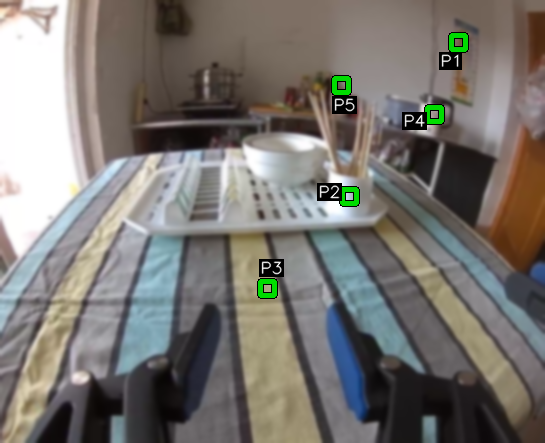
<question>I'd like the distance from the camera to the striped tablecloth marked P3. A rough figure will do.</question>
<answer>about 0.26 m</answer>
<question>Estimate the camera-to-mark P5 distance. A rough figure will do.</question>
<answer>about 1.59 m</answer>
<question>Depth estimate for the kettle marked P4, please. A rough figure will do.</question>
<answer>about 1.22 m</answer>
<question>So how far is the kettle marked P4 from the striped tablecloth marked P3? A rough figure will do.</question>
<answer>about 1.46 m</answer>
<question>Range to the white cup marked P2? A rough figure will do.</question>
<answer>about 0.37 m</answer>
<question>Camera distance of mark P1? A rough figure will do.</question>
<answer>about 1.32 m</answer>
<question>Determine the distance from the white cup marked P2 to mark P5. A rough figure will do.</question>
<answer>about 1.53 m</answer>
